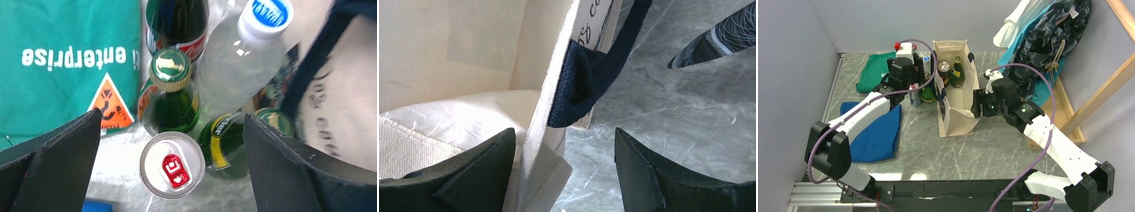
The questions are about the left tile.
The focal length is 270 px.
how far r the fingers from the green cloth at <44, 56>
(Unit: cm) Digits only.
23
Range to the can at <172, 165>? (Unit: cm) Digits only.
21
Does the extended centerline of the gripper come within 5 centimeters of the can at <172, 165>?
No
